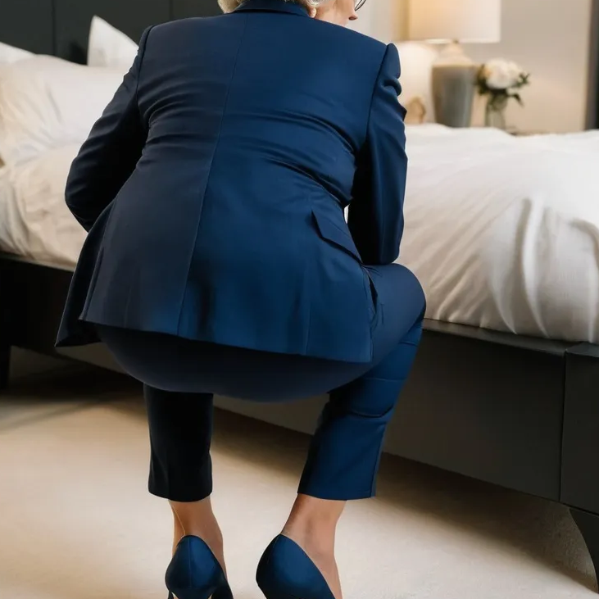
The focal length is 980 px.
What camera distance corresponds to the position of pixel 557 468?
1.88 metres

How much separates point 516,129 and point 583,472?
3636 millimetres

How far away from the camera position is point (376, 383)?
156 cm

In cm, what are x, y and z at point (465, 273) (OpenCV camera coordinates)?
(34, -5, 200)

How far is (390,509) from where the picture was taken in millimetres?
2263

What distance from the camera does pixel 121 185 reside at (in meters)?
1.66

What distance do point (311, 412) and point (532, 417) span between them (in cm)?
58

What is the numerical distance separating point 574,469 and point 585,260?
0.39 meters

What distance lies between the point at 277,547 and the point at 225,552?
0.55m

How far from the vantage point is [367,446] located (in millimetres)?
1563

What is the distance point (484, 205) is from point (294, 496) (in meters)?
0.85

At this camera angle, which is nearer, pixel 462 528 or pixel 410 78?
pixel 462 528

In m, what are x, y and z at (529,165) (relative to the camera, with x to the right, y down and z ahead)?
(0.48, -0.28, 2.03)

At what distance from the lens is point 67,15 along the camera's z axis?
345 cm

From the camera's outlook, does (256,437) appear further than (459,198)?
Yes

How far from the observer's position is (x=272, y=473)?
249 cm

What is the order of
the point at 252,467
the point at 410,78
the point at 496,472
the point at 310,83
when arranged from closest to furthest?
the point at 310,83, the point at 496,472, the point at 252,467, the point at 410,78

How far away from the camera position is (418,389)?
6.87ft

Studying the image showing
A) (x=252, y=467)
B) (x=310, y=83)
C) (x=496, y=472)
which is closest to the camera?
(x=310, y=83)

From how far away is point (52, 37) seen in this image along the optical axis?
3417 mm

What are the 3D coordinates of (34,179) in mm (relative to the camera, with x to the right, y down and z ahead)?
(-787, -356, 2901)

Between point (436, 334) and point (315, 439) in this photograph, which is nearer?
point (315, 439)

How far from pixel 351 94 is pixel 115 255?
0.42m
